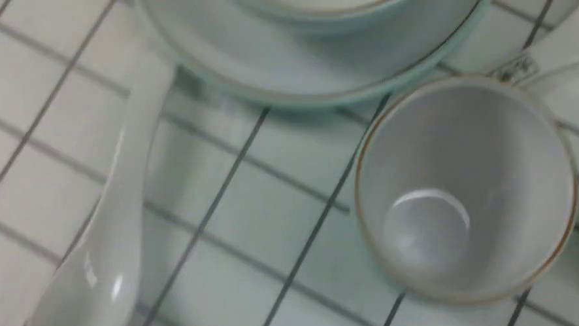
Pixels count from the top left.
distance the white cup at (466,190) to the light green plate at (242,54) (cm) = 11.7
